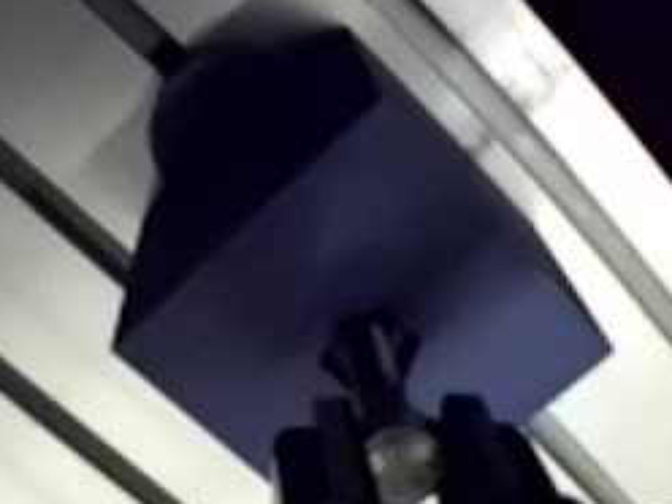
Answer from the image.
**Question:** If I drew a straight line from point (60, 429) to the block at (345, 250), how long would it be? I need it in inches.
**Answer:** approximately 5.4 in

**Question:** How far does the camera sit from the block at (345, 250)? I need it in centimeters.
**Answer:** approximately 20.0 cm

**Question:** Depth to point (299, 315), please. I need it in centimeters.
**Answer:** approximately 20.5 cm

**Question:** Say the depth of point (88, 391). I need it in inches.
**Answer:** approximately 11.3 in

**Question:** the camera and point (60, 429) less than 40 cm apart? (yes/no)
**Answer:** yes

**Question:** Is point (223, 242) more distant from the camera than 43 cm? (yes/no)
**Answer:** no

